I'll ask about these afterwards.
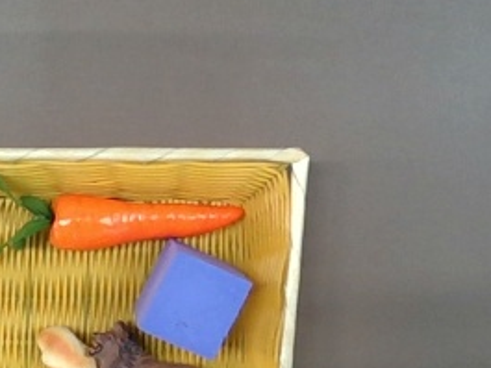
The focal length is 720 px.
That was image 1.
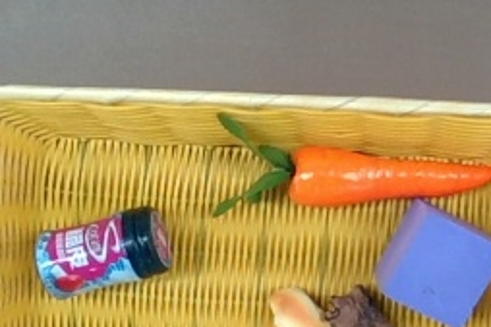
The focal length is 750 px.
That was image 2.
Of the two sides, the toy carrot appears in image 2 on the right.
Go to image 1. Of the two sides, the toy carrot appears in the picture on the left.
